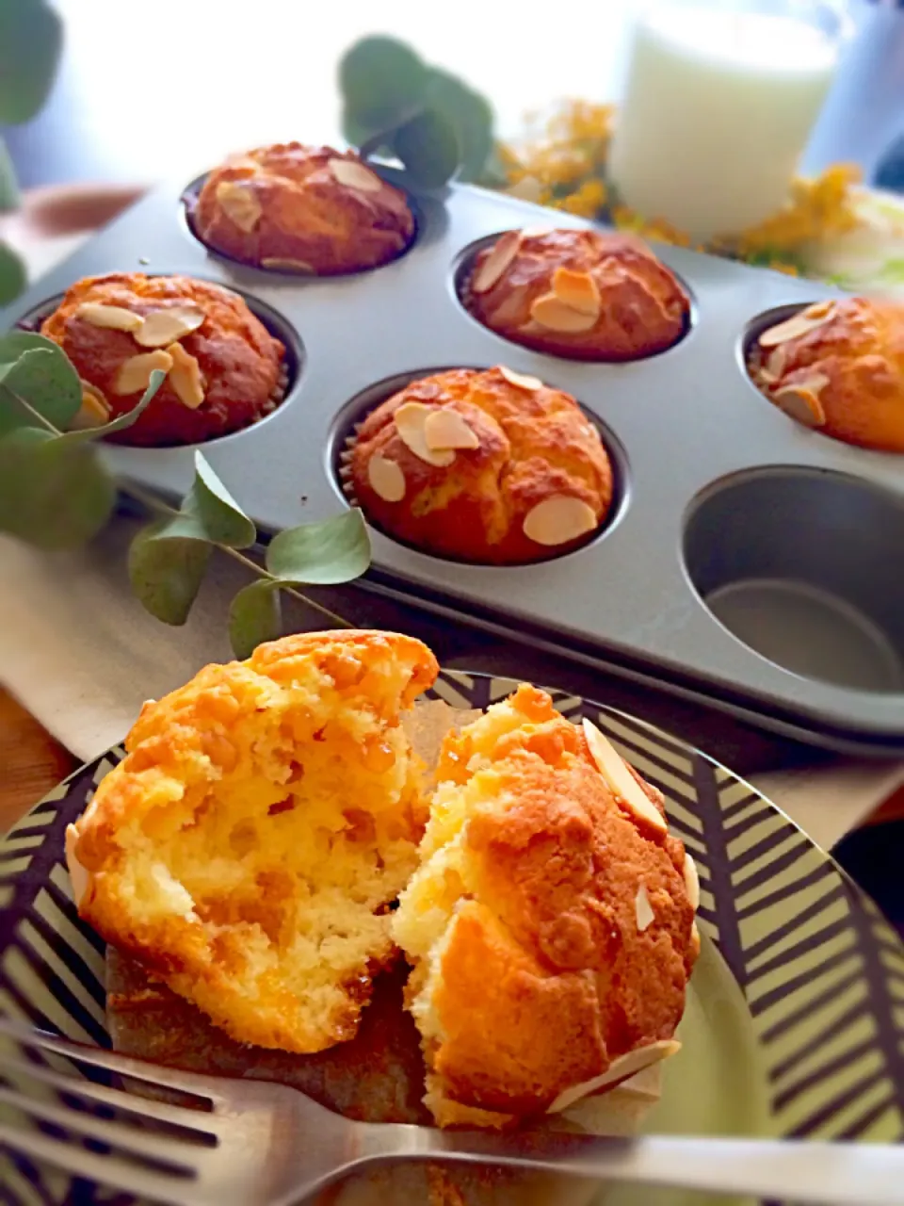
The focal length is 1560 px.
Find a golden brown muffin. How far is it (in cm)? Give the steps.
Position in the image: (541, 918)
Edge pixels: (534, 1114), (549, 697)
Apparent span = √((549 - 534)² + (1114 - 697)²) = 417 px
True span ≈ 6.3 cm
Depth = focal length · true span / apparent span = 1560 · 6.3 / 417 = 23.6 cm
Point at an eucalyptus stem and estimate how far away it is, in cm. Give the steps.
Position in the image: (233, 554)
Edge pixels: (120, 483), (353, 626)
Apparent span = √((353 - 120)² + (626 - 483)²) = 273 px
True span ≈ 5.5 cm
Depth = focal length · true span / apparent span = 1560 · 5.5 / 273 = 31.4 cm
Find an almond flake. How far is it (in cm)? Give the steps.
Position in the image: (618, 1072)
Edge pixels: (546, 1111), (678, 1041)
Apparent span = √((678 - 546)² + (1111 - 1041)²) = 149 px
True span ≈ 2.3 cm
Depth = focal length · true span / apparent span = 1560 · 2.3 / 149 = 24.1 cm
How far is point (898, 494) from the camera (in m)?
0.357
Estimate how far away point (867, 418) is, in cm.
36.7
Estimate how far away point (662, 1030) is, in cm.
24.1
